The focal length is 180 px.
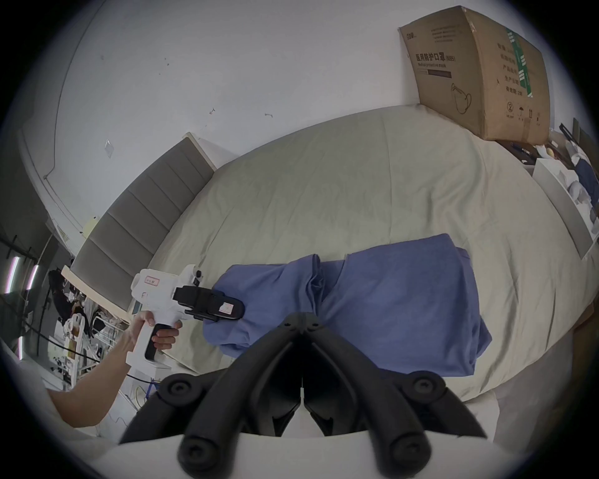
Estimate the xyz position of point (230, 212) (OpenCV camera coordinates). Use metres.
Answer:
(-0.231, -0.092, 0.565)

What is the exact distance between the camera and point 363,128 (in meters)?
0.608

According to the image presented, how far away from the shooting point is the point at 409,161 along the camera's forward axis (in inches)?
14.57

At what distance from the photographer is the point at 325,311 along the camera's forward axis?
22.3 centimetres

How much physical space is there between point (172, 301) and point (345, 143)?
2.210ft

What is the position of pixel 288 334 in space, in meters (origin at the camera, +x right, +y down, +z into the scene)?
(-0.005, 0.047, 0.081)

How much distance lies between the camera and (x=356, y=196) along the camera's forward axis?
0.366m

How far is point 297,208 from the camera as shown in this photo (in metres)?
0.423

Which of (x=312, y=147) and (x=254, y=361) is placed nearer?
(x=254, y=361)

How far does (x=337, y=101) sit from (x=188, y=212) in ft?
3.375

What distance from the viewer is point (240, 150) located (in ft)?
3.653

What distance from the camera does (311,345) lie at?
7.6 cm

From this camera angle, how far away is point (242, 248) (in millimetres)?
413

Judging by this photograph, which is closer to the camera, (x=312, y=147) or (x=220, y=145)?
(x=312, y=147)

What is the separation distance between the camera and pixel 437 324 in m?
0.139

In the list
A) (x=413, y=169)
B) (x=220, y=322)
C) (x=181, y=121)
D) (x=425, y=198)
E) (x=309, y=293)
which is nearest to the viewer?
(x=309, y=293)

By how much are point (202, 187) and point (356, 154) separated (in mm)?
1027

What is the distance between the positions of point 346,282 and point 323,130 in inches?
30.99

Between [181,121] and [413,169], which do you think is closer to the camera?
[413,169]

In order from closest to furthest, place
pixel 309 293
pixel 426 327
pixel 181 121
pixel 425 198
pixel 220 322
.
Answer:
pixel 426 327, pixel 309 293, pixel 220 322, pixel 425 198, pixel 181 121

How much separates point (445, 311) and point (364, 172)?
1.199ft

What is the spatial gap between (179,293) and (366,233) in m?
0.337

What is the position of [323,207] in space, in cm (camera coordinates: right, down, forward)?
(5.3, -7.2, 38.6)
